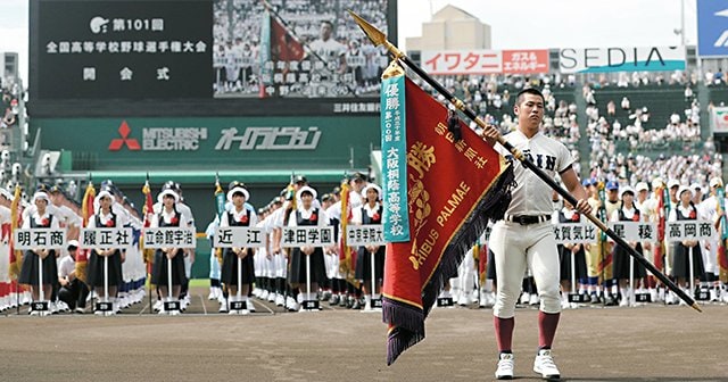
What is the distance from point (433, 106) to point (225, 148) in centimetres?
3053

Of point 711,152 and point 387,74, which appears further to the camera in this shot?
point 711,152

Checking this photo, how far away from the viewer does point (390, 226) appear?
8.38 m

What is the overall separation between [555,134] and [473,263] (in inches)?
931

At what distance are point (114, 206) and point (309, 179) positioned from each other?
18.3 metres

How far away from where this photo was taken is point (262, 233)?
17812mm

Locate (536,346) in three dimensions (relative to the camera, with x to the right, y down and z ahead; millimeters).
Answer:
(1624, 1463, 11273)

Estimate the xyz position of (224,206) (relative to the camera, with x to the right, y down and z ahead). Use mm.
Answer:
(-2321, 256, 19922)

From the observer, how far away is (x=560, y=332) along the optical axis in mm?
12867

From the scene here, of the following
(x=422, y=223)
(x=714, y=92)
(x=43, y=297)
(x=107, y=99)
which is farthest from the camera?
(x=714, y=92)

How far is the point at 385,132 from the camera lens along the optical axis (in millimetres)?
8594

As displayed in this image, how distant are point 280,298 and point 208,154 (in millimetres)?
17610

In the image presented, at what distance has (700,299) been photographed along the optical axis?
64.8 ft

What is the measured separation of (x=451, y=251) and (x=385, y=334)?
4734 mm

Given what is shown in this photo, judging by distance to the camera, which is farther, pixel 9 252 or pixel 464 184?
pixel 9 252

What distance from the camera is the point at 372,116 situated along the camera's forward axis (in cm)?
3800

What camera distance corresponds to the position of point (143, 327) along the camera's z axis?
47.0 feet

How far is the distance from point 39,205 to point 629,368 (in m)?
11.8

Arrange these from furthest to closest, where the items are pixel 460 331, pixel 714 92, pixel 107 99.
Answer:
1. pixel 714 92
2. pixel 107 99
3. pixel 460 331

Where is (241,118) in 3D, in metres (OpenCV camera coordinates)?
(-3.88, -2.29, 37.91)

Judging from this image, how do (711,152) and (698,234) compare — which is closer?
(698,234)

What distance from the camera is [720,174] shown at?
127ft

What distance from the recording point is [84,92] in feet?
121
